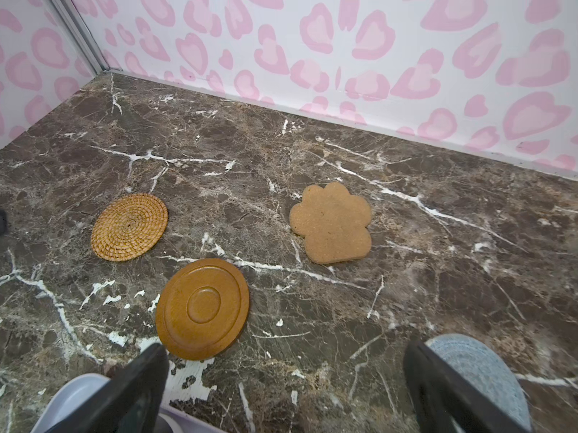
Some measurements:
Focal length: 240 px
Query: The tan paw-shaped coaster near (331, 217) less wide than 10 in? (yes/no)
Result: Yes
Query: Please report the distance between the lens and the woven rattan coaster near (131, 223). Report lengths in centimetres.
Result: Its depth is about 35.5 cm.
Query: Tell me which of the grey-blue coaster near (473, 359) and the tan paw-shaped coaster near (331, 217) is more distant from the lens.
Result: The more distant is the tan paw-shaped coaster.
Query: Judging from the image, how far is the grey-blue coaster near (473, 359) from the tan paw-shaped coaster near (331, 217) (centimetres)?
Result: Somewhere around 21.2 cm.
